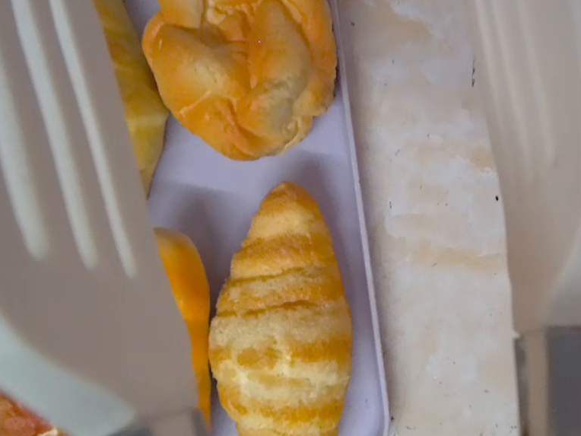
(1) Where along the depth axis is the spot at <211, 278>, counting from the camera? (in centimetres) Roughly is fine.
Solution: About 28 centimetres.
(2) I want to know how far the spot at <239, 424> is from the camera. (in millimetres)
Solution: Estimated at 242 millimetres.
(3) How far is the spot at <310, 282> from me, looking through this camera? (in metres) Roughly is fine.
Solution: Roughly 0.23 metres.
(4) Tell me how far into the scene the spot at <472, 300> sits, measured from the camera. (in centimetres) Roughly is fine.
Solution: The spot at <472, 300> sits about 25 centimetres away.
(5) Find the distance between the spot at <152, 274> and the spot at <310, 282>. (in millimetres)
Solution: Best guess: 163 millimetres.
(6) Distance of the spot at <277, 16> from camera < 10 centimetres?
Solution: no
